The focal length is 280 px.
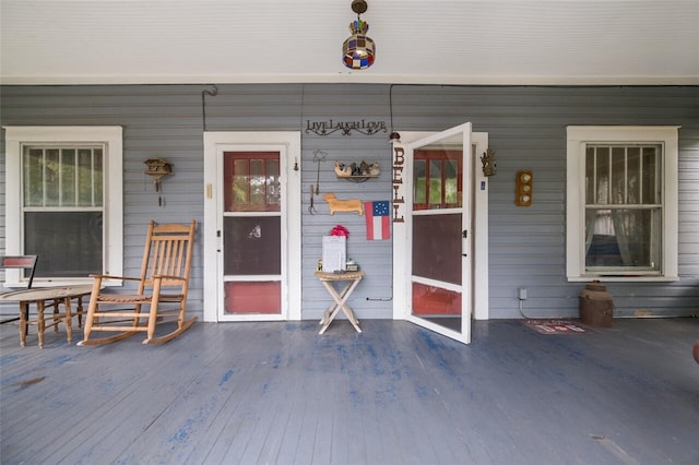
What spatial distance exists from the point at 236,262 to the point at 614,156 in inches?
184

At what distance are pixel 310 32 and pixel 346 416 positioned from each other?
10.1ft

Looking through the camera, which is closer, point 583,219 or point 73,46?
point 73,46

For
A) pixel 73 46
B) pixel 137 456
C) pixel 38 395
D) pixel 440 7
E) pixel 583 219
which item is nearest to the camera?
pixel 137 456

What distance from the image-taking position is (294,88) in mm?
3279

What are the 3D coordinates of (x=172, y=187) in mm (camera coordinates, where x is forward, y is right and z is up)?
(3268, -2063, 527)

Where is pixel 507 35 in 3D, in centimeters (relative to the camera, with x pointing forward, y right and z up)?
(263, 148, 185)

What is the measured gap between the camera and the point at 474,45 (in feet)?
9.07

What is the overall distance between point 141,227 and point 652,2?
5266 mm

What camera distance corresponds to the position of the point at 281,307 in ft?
10.7

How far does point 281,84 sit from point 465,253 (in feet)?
9.12

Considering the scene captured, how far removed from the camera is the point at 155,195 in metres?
3.26

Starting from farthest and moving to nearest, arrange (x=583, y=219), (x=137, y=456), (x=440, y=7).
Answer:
(x=583, y=219), (x=440, y=7), (x=137, y=456)

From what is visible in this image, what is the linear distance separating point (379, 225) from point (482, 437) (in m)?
2.16

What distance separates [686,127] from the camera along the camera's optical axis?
11.0 feet

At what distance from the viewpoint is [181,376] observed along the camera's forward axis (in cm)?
208

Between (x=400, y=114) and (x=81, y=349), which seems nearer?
(x=81, y=349)

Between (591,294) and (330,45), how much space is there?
3863 millimetres

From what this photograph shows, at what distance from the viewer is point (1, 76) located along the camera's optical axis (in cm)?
320

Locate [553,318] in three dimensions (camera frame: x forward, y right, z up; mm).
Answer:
(3332, 2415, -1016)

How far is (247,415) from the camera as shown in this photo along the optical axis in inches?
64.9

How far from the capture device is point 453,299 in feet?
9.45

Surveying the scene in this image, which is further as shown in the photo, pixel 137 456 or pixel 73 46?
pixel 73 46
